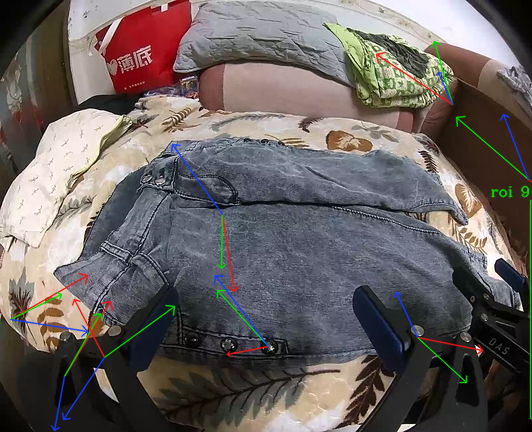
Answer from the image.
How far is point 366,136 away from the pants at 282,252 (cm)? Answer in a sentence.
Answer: The distance is about 47.4 centimetres.
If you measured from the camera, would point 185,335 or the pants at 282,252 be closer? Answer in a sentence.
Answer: That would be point 185,335.
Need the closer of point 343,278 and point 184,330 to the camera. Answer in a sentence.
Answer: Point 184,330 is closer to the camera.
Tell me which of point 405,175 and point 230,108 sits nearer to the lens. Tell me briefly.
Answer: Point 405,175.
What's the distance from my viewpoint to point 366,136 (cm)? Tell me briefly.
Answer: Depth: 48.2 centimetres.
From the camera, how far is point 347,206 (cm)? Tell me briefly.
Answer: Roughly 26.9 centimetres.
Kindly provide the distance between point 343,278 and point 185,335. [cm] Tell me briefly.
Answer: Around 16.0 centimetres.
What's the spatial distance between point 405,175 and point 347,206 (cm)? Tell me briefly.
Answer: approx 13.7 centimetres
